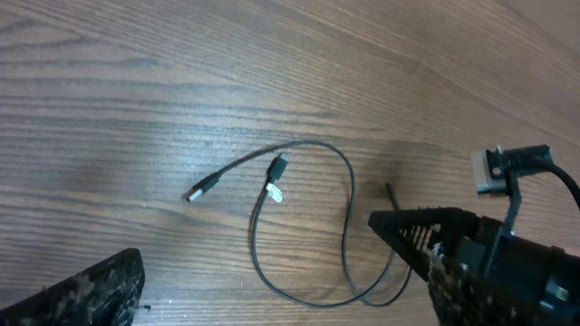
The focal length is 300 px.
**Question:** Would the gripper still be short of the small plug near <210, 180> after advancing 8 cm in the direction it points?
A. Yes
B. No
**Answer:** A.

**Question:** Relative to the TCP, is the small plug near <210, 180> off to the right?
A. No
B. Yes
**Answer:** A.

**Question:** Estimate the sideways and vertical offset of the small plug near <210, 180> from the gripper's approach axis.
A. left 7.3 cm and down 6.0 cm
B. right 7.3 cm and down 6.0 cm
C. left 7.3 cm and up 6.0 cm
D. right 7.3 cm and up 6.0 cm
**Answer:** A.

